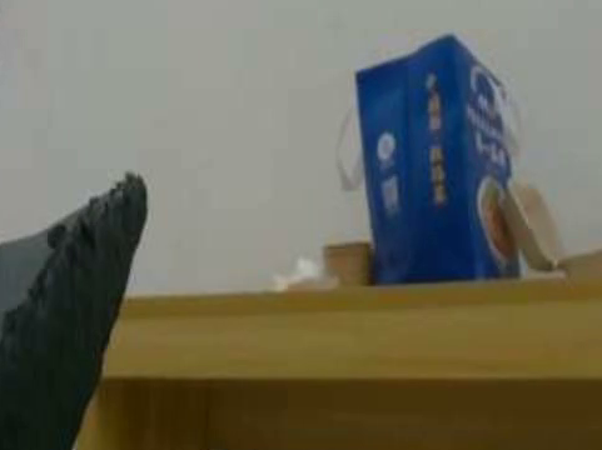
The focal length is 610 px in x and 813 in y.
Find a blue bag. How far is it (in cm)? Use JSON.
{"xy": [433, 138], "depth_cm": 98.3}
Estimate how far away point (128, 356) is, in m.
1.048
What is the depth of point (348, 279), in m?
1.067
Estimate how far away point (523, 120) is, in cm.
132.8
